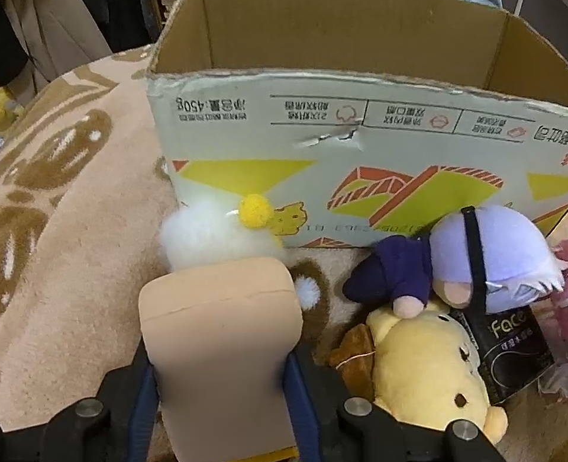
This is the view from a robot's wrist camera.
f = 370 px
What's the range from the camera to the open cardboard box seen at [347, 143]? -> about 14.4cm
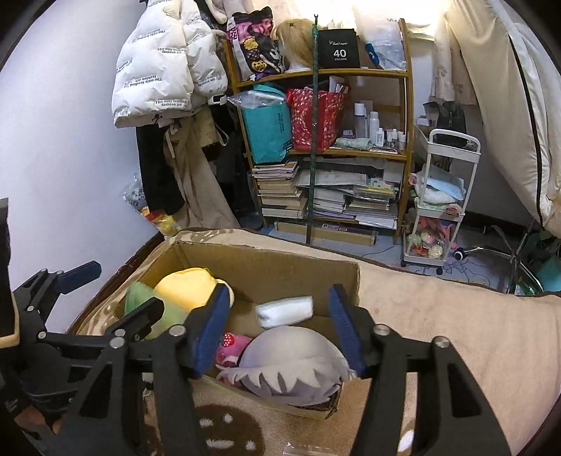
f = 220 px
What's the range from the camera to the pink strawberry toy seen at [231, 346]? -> about 20.0cm
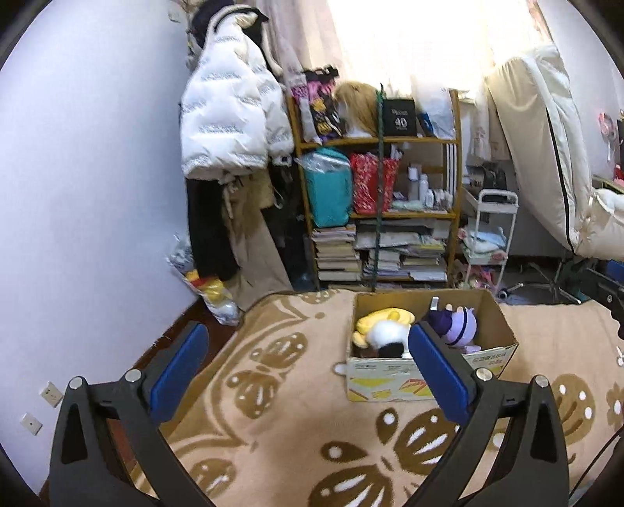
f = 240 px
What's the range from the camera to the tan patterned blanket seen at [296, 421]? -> about 29.1cm
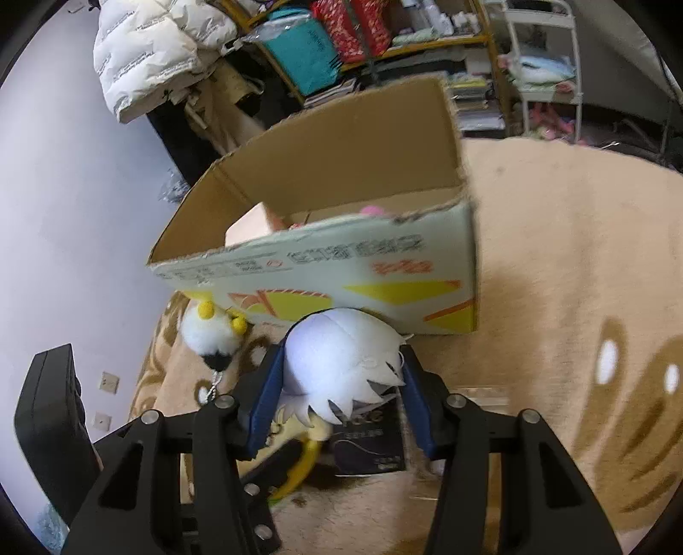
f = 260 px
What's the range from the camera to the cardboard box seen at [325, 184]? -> about 24.6cm
